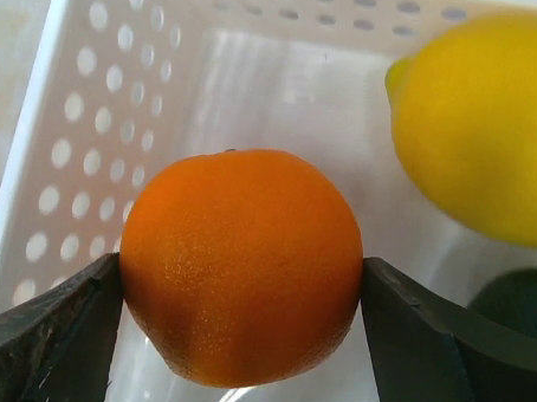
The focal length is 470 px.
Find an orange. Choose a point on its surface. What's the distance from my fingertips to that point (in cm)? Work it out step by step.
Where the fingertips would meet: pixel (247, 266), depth ≈ 14.9 cm
Orange: pixel (241, 247), depth ≈ 11.7 cm
Forward = object depth − fingertip depth = 11.7 − 14.9 = -3.2 cm
Right of the fingertips ≈ -0.1 cm
Down from the fingertips ≈ -0.9 cm
Total distance = √(forward² + right² + down²) = √((-3.2)² + (-0.1)² + (-0.9)²) = 3.3 cm
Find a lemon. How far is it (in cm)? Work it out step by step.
Pixel: (515, 108)
Edge pixels: (511, 13), (511, 241)
Span in the image = 241 − 13 = 228 px
Real span ≈ 6.2 cm
Depth = focal length × real span / span in the image = 470 × 6.2 / 228 = 12.8 cm
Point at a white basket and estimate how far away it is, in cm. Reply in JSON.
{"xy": [202, 33], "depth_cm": 19.7}
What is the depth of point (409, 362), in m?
0.103
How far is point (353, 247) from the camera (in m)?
0.130
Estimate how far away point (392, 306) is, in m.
0.116
